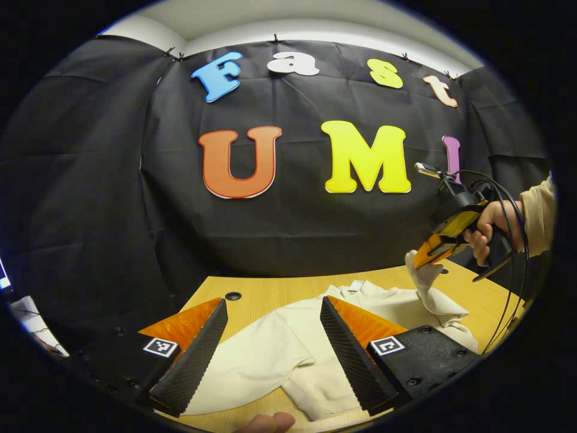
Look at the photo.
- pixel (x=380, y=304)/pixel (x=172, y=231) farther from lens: Pixel (x=172, y=231)
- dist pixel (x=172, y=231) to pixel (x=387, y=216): 82cm
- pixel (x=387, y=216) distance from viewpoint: 65cm
